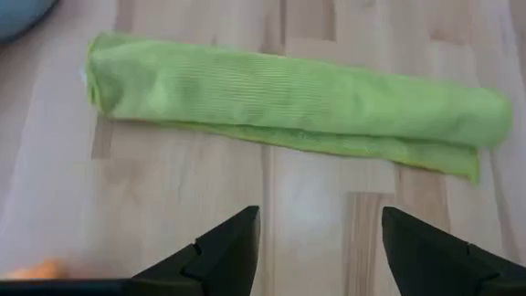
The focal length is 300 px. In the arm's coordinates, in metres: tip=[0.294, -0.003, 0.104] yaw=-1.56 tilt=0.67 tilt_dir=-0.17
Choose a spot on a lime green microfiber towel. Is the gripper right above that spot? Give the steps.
Lime green microfiber towel: at (301, 100)
Spot straight below the gripper: (290, 238)
Offset right in the picture ≈ 0.003 m
Offset up in the picture ≈ 0.090 m
Picture right, in the arm's axes = (cos(yaw), sin(yaw)) = (cos(-1.56), sin(-1.56)) = (0.011, -1.000)
Picture up, in the arm's axes = (-sin(yaw), cos(yaw)) = (1.000, 0.011)
Move = offset right × picture right + offset up × picture up = 0.003 × (0.011, -1.000) + 0.090 × (1.000, 0.011) = (0.090, -0.002) m
New position = tip + move = (0.294, -0.003) + (0.090, -0.002) = (0.384, -0.005) m
Length of the move = √(0.090² + (-0.002)²) = 0.090 m
Lined up (within 0.02 m)? 0.090 ≥ 0.02, so no
